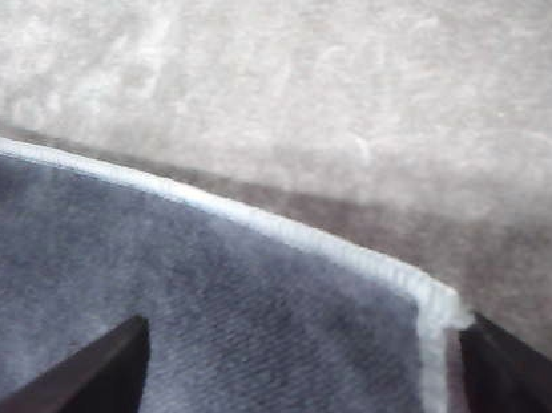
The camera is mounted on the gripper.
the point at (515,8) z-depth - 13.8 centimeters
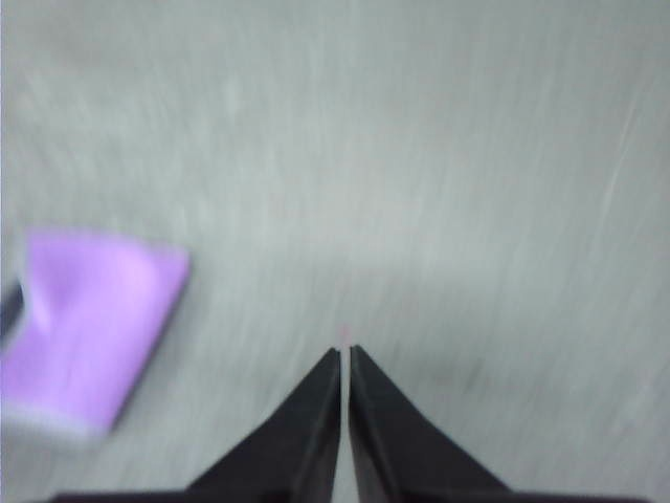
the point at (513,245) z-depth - 36.0 centimeters
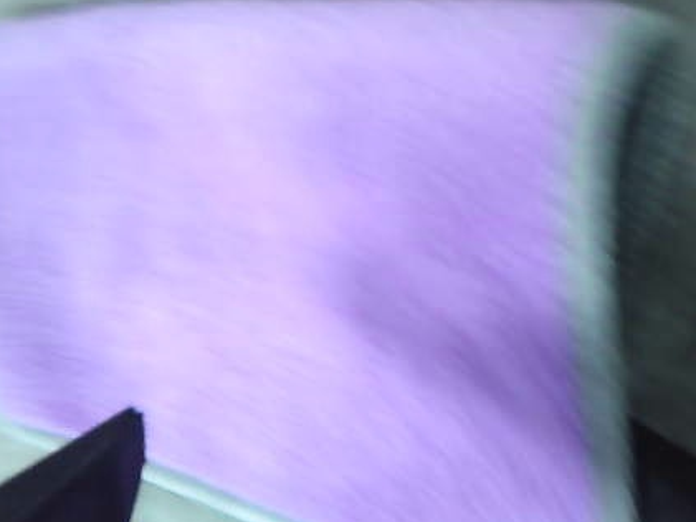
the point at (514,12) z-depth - 11.2 centimeters
